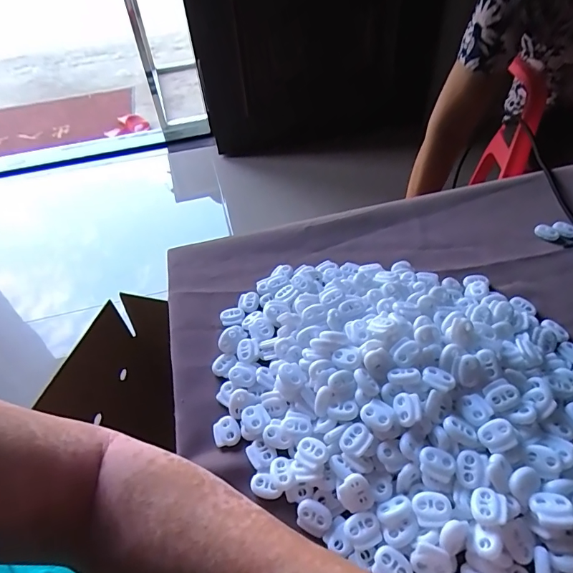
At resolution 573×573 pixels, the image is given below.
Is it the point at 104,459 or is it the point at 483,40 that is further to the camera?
the point at 483,40

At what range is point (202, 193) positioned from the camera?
2.688 metres

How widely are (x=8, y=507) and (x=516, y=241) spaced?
1.461ft

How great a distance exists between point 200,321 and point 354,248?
0.570 ft

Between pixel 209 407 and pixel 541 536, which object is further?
pixel 209 407

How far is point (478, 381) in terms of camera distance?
289 millimetres

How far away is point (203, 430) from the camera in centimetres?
31.6

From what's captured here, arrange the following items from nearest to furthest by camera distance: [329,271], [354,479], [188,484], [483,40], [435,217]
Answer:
[188,484] < [354,479] < [329,271] < [435,217] < [483,40]

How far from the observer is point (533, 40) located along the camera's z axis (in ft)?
2.295

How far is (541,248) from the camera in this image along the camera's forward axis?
41.0cm

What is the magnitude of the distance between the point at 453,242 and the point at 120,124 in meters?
2.450

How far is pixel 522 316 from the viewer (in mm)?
340

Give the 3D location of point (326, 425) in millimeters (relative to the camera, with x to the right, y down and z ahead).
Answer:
(28, 96, 289)

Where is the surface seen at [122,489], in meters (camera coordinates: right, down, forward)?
(-0.090, 0.111, 0.230)

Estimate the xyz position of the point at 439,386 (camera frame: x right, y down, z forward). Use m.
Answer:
(0.103, 0.068, 0.284)

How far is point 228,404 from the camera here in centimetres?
32.2

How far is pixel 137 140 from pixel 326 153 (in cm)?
84.7

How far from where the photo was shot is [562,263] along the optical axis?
397mm

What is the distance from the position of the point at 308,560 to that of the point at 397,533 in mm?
72

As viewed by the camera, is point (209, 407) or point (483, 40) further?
point (483, 40)

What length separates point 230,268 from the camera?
43.3 centimetres

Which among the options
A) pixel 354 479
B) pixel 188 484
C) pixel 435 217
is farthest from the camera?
pixel 435 217

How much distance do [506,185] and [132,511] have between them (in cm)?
48.0
